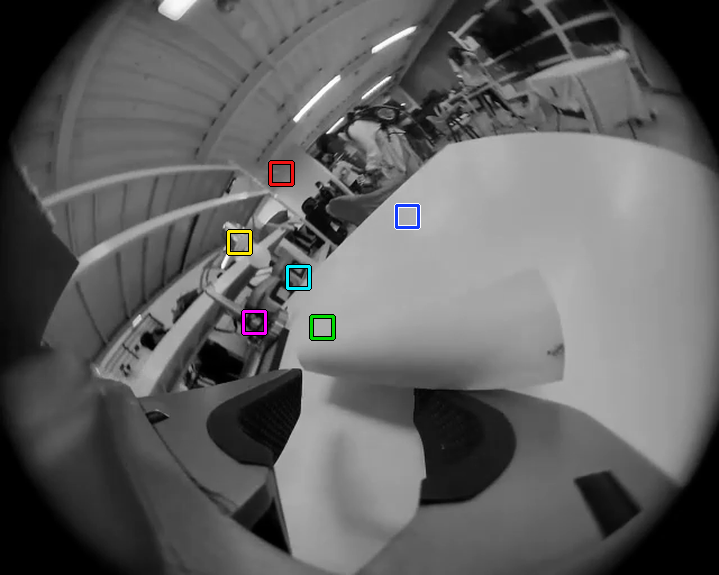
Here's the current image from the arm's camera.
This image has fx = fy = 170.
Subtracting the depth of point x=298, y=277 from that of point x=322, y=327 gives -100.2 cm.
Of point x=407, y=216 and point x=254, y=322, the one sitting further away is point x=254, y=322.
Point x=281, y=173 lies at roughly 397.5 cm from the camera.
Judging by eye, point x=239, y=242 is 29.5 cm from the camera.
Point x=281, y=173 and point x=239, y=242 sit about 518.8 cm from each other.
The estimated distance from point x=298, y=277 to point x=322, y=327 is 109.3 cm.
